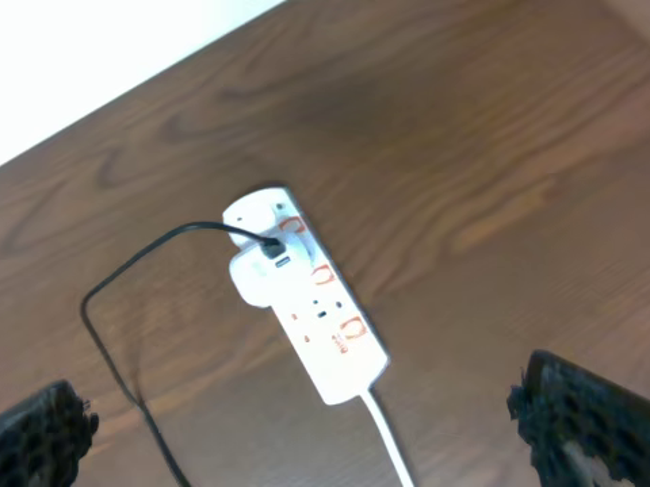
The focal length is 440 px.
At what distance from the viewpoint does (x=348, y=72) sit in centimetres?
48.1

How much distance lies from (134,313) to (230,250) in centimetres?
11.6

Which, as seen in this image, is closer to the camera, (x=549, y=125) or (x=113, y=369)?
(x=113, y=369)

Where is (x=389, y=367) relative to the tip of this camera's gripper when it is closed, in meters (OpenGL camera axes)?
(0.065, -0.076, -0.304)

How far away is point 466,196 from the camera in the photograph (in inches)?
17.17

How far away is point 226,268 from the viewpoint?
433mm

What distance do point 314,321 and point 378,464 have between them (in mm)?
132

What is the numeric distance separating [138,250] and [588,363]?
1.408 ft

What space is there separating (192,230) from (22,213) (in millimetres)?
211

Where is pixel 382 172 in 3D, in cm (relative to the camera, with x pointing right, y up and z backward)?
(5.6, 7.1, -44.8)

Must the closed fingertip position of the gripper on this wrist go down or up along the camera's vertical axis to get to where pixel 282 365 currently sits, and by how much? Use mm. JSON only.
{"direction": "down", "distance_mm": 79}

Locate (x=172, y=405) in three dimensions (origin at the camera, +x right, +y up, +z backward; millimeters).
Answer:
(-144, -153, -402)

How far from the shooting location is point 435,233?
428 mm

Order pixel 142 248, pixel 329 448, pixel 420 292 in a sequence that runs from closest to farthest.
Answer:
pixel 329 448 < pixel 420 292 < pixel 142 248

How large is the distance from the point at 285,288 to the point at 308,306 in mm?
32

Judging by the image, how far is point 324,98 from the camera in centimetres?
47.6

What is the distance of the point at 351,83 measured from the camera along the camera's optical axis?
1.567 feet

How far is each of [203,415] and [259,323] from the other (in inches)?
3.86

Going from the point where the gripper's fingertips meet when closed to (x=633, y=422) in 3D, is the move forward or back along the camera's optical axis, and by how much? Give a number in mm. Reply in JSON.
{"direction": "back", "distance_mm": 24}

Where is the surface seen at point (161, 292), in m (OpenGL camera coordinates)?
(-0.166, -0.050, -0.432)

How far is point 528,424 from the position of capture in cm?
9.7

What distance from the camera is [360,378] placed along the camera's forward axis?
0.373m

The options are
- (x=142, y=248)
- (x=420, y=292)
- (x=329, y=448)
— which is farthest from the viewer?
(x=142, y=248)

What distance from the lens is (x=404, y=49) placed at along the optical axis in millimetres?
484

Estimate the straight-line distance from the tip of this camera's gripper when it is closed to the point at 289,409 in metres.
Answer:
0.321

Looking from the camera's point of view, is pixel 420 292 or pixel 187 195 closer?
pixel 420 292

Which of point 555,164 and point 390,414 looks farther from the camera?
point 555,164
